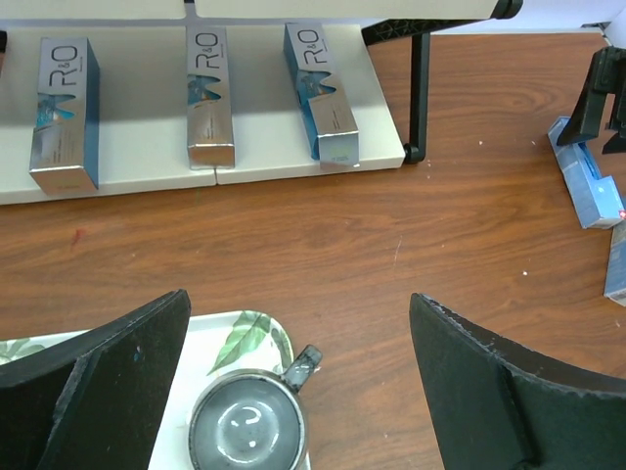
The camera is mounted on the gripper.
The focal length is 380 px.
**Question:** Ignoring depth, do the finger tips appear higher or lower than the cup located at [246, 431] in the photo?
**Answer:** higher

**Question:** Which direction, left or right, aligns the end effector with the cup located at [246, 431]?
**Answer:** left

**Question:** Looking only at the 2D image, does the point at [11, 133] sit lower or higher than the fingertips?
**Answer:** higher

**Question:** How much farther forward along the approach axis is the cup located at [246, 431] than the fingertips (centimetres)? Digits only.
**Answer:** 1.5

